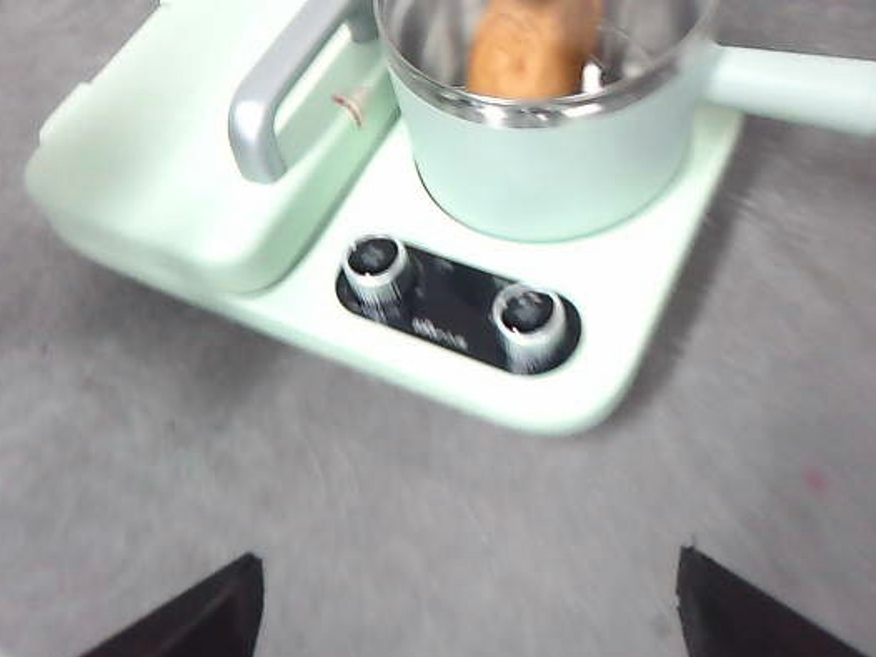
Estimate the sideways and vertical offset of the orange-brown potato from the gripper's line of sight. Answer in cm. 3.0 cm right and 9.8 cm up
Please estimate how far the orange-brown potato lies ahead of the gripper tips along its pointing axis. Answer in cm. 28.2 cm
